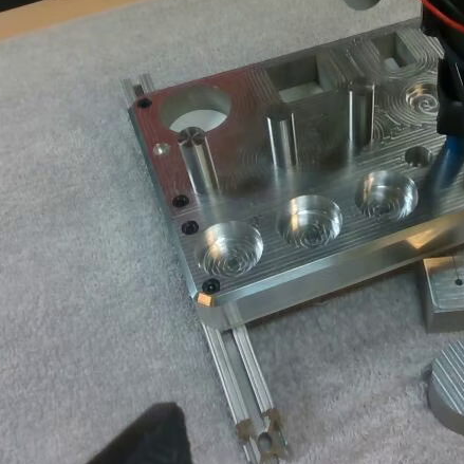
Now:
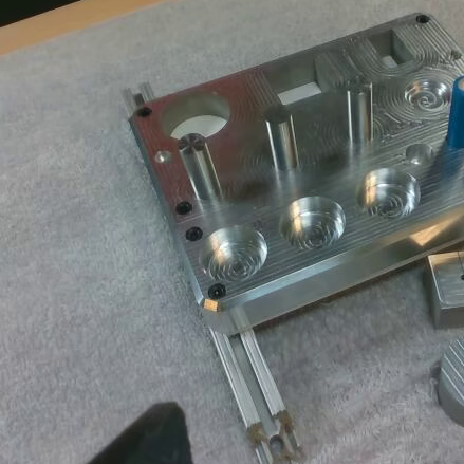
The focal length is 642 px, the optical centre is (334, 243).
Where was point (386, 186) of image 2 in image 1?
[384, 188]
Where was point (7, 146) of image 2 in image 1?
[4, 132]
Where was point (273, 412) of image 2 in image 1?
[262, 409]
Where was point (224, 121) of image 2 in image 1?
[224, 116]
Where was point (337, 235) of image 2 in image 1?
[334, 234]
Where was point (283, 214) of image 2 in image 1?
[281, 211]
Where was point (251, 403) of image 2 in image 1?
[240, 399]
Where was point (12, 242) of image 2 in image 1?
[5, 229]
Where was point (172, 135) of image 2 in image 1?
[172, 128]
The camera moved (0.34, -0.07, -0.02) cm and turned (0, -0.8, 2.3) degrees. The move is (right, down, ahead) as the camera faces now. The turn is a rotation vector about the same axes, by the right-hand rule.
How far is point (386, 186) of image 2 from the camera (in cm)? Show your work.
In image 1: (384, 188)
Lens distortion: small
With the camera's turn undone = (384, 188) rotated by (0, 0.8, -2.3) degrees = (391, 186)
Disparity in x = 391 - 386 = 5 px, too small to triangulate
Estimated depth ≈ 41.1 cm
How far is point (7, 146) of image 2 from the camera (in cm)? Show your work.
In image 1: (4, 132)
Lens distortion: small
With the camera's turn undone = (4, 132) rotated by (0, 0.8, -2.3) degrees = (11, 146)
Disparity in x = 11 - 7 = 4 px, too small to triangulate
Estimated depth ≈ 52.3 cm
